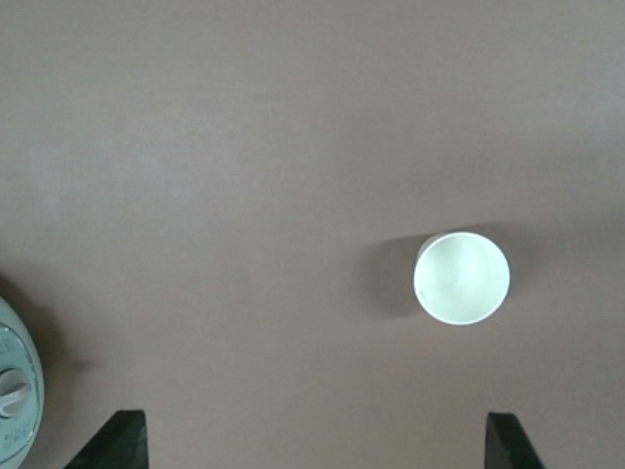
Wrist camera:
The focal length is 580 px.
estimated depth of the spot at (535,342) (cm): 54.5
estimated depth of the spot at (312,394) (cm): 57.0
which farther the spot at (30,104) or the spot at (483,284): spot at (30,104)
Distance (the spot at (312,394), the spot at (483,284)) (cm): 20.6
